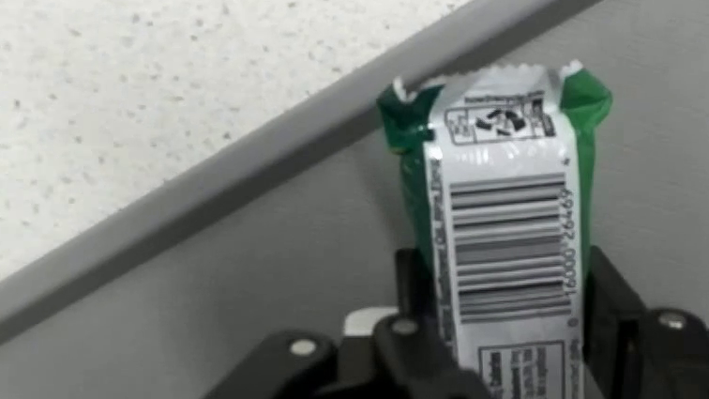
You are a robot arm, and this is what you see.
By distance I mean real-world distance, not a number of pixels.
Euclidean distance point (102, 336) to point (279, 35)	13cm.
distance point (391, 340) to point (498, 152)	5cm.
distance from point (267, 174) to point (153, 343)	8cm.
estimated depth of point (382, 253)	23cm.
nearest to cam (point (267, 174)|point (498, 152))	Point (498, 152).
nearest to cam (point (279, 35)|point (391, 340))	Point (391, 340).
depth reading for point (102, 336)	25cm.
